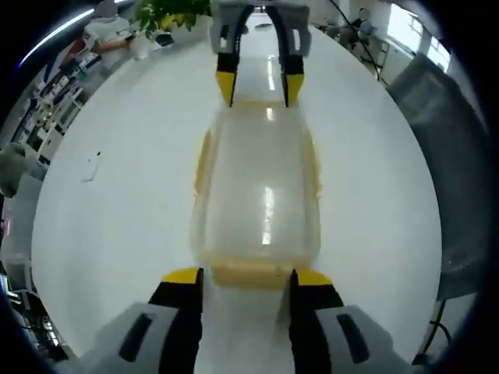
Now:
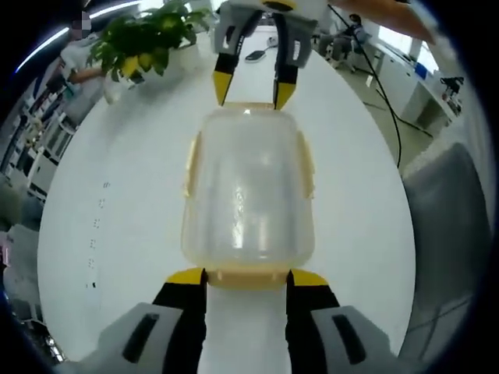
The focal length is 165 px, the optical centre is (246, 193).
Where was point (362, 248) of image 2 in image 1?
[353, 100]
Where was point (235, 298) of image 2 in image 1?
[242, 111]
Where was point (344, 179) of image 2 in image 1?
[328, 70]
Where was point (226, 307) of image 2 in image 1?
[233, 118]
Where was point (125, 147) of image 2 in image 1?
[156, 70]
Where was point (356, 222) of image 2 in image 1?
[342, 87]
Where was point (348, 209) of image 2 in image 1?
[334, 81]
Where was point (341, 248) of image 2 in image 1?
[333, 94]
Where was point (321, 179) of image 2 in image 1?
[310, 67]
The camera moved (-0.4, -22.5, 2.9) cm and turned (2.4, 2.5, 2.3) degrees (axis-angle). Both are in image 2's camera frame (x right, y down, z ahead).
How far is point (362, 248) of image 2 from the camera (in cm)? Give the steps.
In image 1: (353, 100)
Lens distortion: too large to triangulate
Depth by eye ≈ 17.7 cm
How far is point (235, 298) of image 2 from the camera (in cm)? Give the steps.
In image 1: (242, 111)
Lens distortion: too large to triangulate
Depth by eye ≈ 16.9 cm
